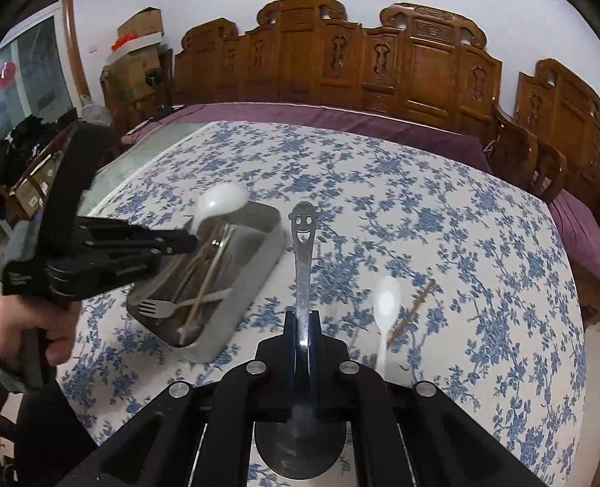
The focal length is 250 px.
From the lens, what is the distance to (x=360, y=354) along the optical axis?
23.5 cm

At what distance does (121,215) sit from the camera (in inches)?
17.12

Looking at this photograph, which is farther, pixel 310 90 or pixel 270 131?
pixel 310 90

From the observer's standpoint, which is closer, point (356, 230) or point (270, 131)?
point (356, 230)

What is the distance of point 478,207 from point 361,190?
24.3 cm

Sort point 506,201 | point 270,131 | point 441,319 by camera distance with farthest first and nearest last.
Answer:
point 270,131, point 506,201, point 441,319

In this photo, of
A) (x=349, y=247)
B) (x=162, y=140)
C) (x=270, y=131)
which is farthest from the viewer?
(x=162, y=140)

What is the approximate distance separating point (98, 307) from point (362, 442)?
411mm

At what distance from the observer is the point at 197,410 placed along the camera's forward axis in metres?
0.061

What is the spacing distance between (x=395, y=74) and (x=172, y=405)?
4.323 feet

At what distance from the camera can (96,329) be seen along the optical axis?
257 millimetres

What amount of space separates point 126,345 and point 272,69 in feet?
4.794

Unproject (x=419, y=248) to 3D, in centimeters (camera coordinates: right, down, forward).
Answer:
(17.1, 0.5, 32.8)

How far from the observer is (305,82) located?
1.129m

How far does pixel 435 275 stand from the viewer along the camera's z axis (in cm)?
29.4

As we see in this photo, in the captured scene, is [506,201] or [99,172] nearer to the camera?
[506,201]

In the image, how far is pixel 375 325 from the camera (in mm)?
256

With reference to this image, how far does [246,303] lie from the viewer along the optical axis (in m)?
0.273

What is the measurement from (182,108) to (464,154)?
1.757 meters

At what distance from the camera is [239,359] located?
0.238 m

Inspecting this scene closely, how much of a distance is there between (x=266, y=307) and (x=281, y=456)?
0.685 feet

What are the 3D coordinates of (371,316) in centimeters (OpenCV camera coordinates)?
(8.1, 8.2, 26.5)

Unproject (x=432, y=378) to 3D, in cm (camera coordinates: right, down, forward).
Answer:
(14.2, 14.1, 20.6)
